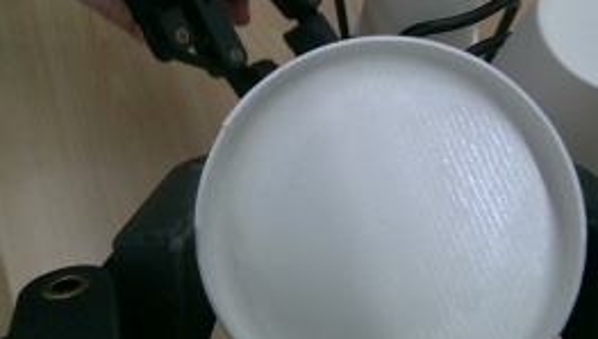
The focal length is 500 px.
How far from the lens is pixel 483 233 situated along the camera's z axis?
0.073 metres

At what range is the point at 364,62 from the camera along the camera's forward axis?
0.078 metres

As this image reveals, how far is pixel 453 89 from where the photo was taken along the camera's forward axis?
0.252 feet

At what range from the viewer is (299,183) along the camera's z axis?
3.03 inches

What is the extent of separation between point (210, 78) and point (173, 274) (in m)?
0.327

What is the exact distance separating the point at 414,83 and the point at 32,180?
36.2cm

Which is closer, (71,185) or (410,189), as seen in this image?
(410,189)

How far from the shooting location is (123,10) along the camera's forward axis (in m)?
0.221

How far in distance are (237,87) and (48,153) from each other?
0.236m

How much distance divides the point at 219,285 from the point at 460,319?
36mm

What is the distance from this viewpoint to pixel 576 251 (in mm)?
69

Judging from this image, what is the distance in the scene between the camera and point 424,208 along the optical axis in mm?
74

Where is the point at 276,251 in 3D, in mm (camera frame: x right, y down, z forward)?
(-3, 12, 76)

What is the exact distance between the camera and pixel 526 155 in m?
0.074

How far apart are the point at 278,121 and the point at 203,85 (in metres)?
0.316

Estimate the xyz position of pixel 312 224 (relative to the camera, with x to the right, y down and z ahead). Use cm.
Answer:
(0.2, 0.8, 7.6)

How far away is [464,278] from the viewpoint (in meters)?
0.072

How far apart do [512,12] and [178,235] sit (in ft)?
0.753

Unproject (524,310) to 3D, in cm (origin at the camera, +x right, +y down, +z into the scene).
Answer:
(3.3, 2.0, 7.0)

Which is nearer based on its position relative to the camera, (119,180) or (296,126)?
(296,126)

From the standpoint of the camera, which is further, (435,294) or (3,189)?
(3,189)
